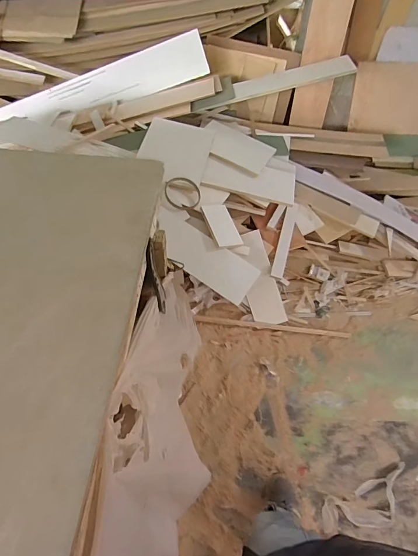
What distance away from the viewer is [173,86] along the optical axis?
1887mm

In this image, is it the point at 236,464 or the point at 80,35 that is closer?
the point at 236,464

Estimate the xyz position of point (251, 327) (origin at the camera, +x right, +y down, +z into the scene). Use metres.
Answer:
(0.192, 0.226, 1.560)

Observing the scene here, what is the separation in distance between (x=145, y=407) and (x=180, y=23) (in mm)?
2143

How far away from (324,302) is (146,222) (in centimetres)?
108.5

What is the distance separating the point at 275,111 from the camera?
2050mm

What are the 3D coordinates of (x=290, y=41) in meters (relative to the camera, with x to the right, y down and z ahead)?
(0.540, -1.575, 2.285)

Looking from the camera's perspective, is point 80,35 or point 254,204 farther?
point 80,35

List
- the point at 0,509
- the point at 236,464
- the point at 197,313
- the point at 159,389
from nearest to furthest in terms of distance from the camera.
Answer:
the point at 0,509 → the point at 159,389 → the point at 236,464 → the point at 197,313

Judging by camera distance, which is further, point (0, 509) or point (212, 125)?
point (212, 125)

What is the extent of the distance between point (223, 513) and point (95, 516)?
0.699 metres

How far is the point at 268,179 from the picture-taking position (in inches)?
64.46

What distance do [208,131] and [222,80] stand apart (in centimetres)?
37.7

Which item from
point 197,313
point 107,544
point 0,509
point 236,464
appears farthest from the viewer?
point 197,313

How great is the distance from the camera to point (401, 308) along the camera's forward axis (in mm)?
1666

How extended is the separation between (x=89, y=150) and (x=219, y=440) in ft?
4.615

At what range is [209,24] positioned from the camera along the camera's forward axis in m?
1.993

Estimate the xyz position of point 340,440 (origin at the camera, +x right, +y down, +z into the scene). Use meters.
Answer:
(0.502, 0.622, 1.318)

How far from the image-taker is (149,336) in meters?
0.997

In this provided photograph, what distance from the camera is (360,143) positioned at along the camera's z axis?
6.966ft

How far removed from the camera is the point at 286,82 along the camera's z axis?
1942 mm

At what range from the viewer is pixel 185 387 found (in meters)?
1.382

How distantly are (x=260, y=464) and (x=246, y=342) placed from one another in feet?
1.574
